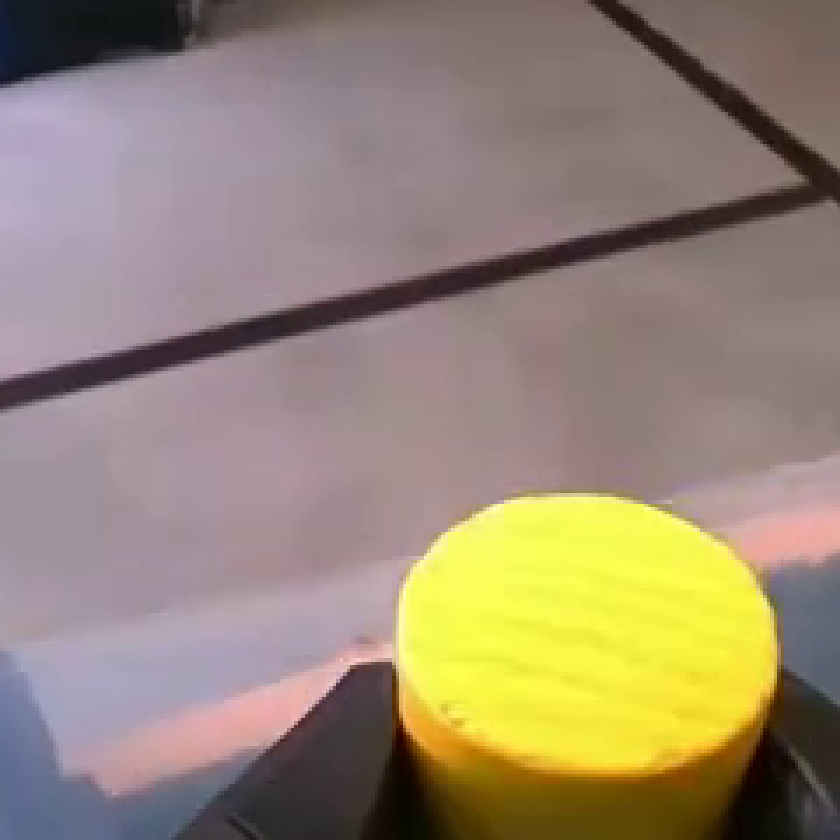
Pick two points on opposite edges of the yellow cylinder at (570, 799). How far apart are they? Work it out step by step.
Actual size ≈ 2.5 cm
Edge pixels: (425, 799), (733, 799)
Size in the image = 733 − 425 = 308 px
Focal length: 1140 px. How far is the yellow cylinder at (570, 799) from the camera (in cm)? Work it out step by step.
Distance from the camera = focal length × actual size / size in the image = 1140 × 2.5 / 308 = 9.3 cm
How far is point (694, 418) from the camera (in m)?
1.57
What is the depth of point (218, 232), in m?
1.95
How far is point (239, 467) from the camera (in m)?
1.55
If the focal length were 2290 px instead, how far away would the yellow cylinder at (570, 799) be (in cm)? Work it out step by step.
Distance from the camera = focal length × actual size / size in the image = 2290 × 2.5 / 308 = 18.6 cm
